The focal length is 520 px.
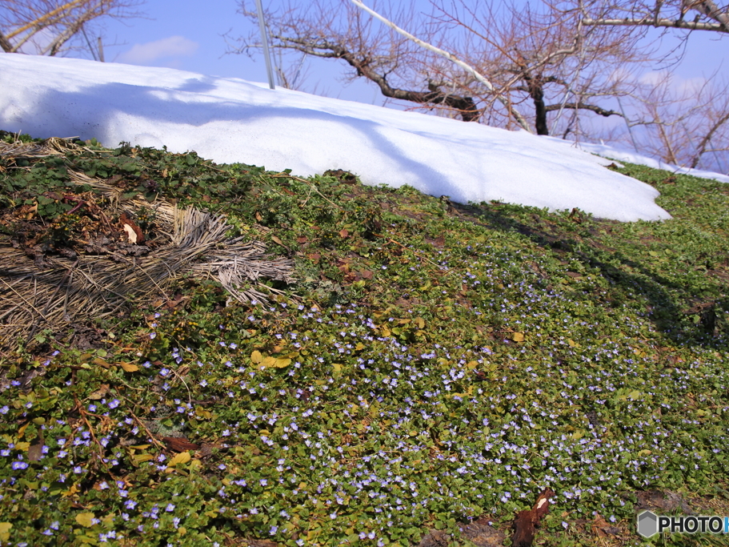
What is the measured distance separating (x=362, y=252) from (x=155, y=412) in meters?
2.04

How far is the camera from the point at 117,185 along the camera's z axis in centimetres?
384

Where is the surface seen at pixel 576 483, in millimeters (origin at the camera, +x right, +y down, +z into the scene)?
(1165, 1152, 2865)

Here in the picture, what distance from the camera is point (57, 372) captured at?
2.59 metres

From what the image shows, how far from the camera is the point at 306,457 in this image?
263 centimetres

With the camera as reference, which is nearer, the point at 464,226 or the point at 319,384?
the point at 319,384

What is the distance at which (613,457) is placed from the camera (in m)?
3.05

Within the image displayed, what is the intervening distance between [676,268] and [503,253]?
227 centimetres

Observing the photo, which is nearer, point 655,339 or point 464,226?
point 655,339

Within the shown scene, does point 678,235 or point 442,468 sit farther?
point 678,235

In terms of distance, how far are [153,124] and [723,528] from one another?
541 cm

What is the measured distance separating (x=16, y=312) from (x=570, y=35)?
27.5ft

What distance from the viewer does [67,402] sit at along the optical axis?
245cm

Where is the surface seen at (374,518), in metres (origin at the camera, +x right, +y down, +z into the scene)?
(0.05, 1.16, 2.47)

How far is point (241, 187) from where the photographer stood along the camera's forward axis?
4.29 metres

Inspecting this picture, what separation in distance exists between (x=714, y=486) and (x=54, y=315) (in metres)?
3.82

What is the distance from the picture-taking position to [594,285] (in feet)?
15.8

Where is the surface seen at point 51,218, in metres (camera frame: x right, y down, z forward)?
(-1.97, -0.35, 3.31)

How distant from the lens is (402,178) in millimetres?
5677

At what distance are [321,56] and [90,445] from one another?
1435 centimetres

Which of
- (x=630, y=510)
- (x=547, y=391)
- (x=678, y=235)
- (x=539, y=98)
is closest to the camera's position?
(x=630, y=510)

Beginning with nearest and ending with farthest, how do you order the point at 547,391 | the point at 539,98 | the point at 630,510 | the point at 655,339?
the point at 630,510 < the point at 547,391 < the point at 655,339 < the point at 539,98

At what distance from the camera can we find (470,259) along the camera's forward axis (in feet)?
14.9
